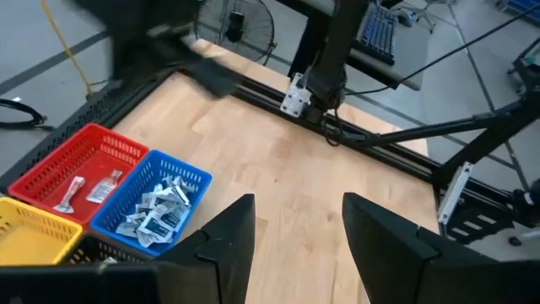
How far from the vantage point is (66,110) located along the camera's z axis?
1.503 m

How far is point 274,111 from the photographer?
686 mm

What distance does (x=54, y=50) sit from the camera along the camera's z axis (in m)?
1.760

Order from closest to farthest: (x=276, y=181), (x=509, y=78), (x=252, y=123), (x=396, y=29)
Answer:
(x=276, y=181) < (x=252, y=123) < (x=396, y=29) < (x=509, y=78)

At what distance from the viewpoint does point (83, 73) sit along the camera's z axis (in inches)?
67.70

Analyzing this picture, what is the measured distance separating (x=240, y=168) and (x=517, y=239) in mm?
2261

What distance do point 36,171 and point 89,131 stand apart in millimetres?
100

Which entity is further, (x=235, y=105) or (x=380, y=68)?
(x=380, y=68)

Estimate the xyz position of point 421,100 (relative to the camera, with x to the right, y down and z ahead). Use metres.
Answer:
(1.492, -0.545, 2.713)

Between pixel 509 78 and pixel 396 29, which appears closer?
pixel 396 29

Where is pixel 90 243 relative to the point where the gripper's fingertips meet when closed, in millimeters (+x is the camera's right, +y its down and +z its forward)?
(-250, 98, 248)

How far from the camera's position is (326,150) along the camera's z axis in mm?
657

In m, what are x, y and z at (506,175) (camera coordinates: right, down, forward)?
(1.990, 0.175, 2.291)

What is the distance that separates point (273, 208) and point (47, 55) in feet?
6.576

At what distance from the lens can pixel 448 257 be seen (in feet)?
0.188

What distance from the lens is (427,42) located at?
1116 mm

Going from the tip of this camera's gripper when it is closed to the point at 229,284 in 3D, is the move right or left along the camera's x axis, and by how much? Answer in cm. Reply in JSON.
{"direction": "left", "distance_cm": 2.1}

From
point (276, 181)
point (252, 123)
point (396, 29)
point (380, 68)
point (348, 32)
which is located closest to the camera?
point (348, 32)

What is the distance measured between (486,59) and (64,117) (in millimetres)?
4956

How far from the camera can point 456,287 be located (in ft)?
0.159

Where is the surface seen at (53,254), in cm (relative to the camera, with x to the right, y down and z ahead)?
(-29.8, 13.6, 36.8)

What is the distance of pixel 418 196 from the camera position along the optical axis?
2.138 feet

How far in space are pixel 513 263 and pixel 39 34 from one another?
8.273 ft

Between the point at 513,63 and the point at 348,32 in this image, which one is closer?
the point at 348,32

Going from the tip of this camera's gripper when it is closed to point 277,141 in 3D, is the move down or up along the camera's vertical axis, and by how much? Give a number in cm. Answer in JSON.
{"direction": "up", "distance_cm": 4.9}

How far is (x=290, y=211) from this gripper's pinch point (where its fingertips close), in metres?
0.425

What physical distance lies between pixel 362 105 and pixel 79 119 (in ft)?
7.139
